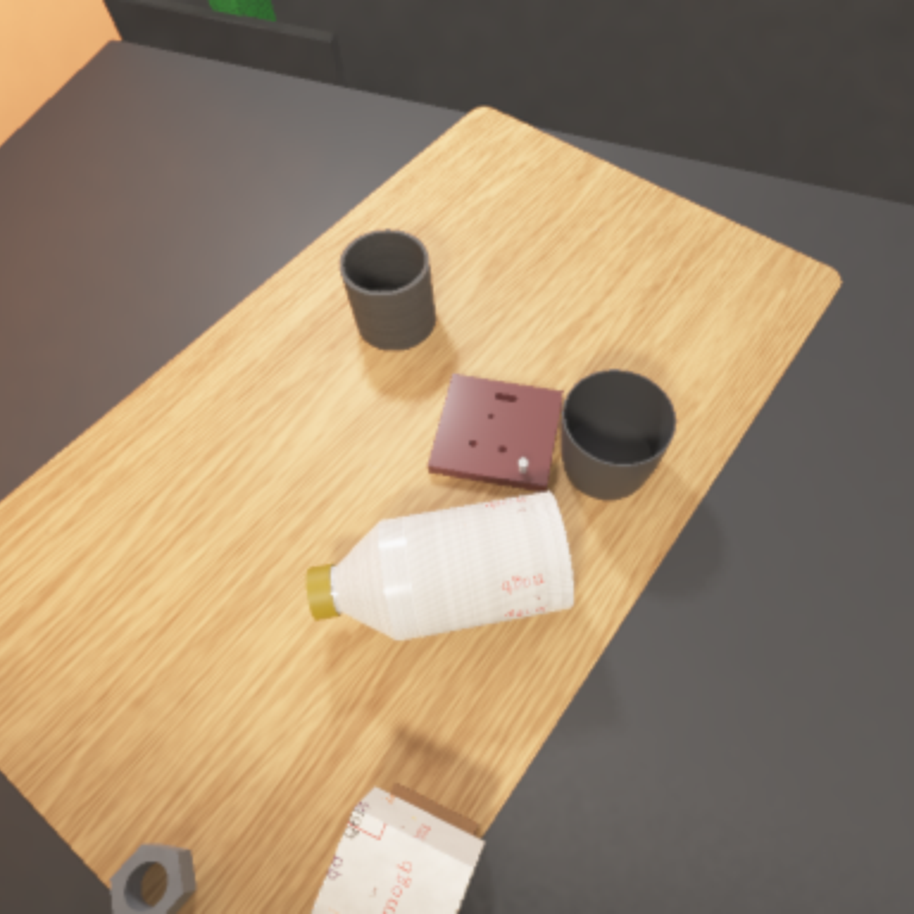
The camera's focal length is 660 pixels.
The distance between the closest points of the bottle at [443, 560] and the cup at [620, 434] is 2.7 centimetres.
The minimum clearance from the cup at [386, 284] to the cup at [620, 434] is 13.0 centimetres.
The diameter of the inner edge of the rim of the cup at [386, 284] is 5.6 centimetres.
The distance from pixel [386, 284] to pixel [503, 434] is 16.2 centimetres.
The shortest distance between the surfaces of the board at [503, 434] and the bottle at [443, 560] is 2.4 centimetres.
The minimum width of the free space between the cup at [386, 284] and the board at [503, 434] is 4.3 centimetres.
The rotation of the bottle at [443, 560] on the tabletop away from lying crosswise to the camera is 9 degrees.
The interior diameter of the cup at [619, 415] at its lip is 6.6 centimetres.
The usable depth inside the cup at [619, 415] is 5.0 centimetres.
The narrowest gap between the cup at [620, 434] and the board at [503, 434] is 0.5 centimetres.
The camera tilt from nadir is 29 degrees.
